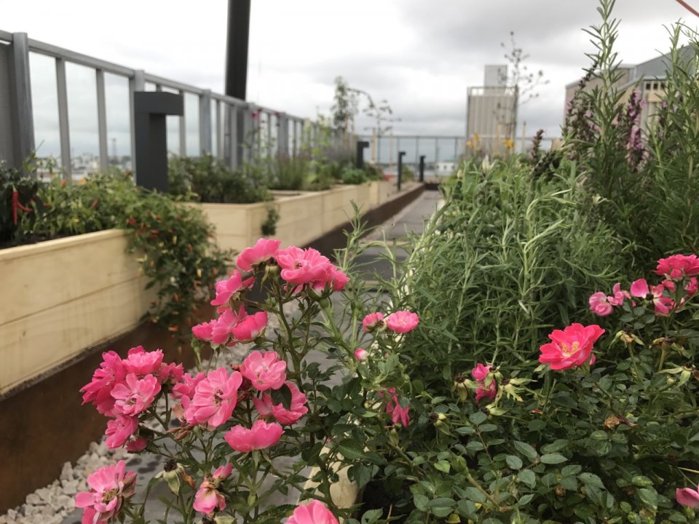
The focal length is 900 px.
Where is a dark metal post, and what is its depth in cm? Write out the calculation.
Pixel: (153, 136)
Opposite edges: (149, 188), (156, 92)
Size in the image = sqrt((156 - 149)^2 + (188 - 92)^2) = 96 px
Physical size: about 52.0 cm
Depth = focal length * physical size / size in the image = 900 * 52.0 / 96 = 487.5 cm
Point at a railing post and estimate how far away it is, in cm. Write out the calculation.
Pixel: (21, 100)
Opposite edges: (20, 33), (21, 165)
Size in the image = sqrt((21 - 20)^2 + (165 - 33)^2) = 132 px
Physical size: about 68.8 cm
Depth = focal length * physical size / size in the image = 900 * 68.8 / 132 = 469.1 cm
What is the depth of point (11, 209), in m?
3.721
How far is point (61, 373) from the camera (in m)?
3.707
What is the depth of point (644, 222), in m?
2.992
